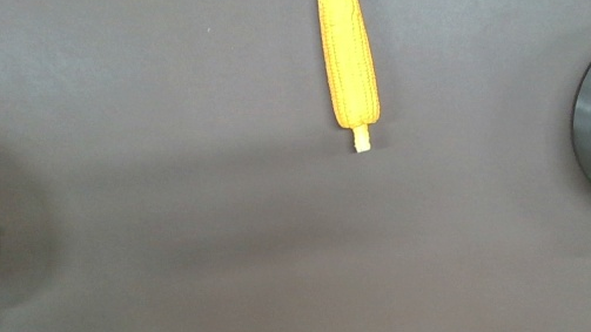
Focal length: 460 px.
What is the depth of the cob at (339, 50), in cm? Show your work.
Physical size ≈ 4.7 cm
Edges: (324, 53), (368, 45)
Size in the image = √((368 − 324)² + (53 − 45)²) = 45 px
Depth = focal length × physical size ÷ size in the image = 460 × 4.7 ÷ 45 = 48.0 cm
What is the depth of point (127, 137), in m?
0.543
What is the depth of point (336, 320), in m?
0.611
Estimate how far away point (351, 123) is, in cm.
49.4
